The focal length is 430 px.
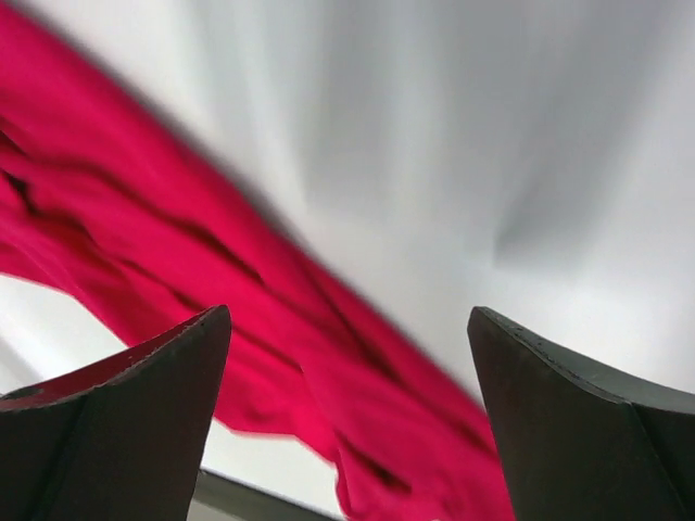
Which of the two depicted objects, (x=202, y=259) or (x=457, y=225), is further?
(x=202, y=259)

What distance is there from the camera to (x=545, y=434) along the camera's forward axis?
0.298ft

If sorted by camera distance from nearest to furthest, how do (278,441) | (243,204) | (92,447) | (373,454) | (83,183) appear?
(92,447)
(243,204)
(83,183)
(373,454)
(278,441)

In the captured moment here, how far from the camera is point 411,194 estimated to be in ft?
0.547

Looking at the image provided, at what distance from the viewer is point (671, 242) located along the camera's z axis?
0.467ft

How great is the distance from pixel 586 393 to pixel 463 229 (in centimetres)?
10.1

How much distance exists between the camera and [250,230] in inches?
7.84

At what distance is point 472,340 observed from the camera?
0.148 metres

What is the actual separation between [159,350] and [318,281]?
0.110 meters

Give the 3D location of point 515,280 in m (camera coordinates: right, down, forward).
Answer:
(0.067, 0.007, 0.174)

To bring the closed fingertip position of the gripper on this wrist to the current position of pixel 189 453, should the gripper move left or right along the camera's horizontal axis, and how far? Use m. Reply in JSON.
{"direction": "left", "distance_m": 0.042}

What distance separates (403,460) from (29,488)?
9.58 inches

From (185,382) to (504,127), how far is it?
0.124m

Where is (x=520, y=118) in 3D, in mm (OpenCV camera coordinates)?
(54, -47, 136)

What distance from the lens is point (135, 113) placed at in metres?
0.184

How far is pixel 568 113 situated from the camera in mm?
130

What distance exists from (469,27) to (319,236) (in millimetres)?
105

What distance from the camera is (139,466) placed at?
0.087 metres

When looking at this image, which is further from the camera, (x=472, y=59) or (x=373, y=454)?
(x=373, y=454)

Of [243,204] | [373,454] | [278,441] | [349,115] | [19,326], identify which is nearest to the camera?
[349,115]

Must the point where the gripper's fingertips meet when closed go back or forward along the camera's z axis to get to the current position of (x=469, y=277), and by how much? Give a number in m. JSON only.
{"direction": "forward", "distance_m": 0.032}

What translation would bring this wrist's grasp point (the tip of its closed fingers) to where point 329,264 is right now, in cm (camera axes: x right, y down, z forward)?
(-1.0, -1.7, 5.8)

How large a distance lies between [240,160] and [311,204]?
3.7cm

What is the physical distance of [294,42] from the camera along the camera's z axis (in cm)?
14.5

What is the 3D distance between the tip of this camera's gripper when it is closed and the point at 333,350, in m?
0.084

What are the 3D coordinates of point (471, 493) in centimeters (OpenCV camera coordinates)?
(7.6, 14.6, 26.8)

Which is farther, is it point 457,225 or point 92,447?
point 457,225
